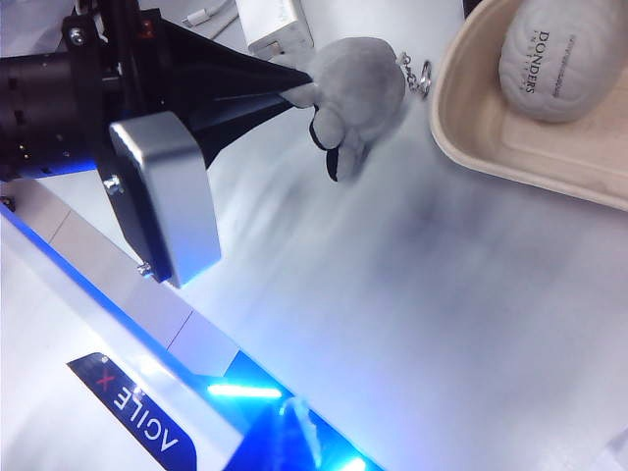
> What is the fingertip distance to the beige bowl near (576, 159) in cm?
That's about 23.6 centimetres.
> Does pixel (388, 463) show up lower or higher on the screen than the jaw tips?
Pixel (388, 463) is lower in the frame.
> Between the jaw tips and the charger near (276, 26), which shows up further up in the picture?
The charger near (276, 26) is further up in the picture.
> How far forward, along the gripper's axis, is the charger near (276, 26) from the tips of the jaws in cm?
I'd say 29.0 centimetres.
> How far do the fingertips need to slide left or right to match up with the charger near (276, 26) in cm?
Approximately 2.8 centimetres left.
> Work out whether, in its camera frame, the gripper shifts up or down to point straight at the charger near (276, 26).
Should be up.
